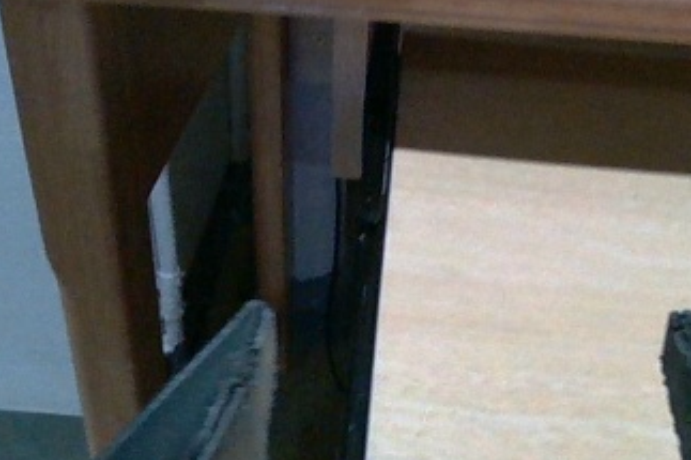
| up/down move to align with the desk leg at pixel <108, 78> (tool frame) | down by 8.0 cm |
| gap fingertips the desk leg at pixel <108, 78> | 29.2 cm |
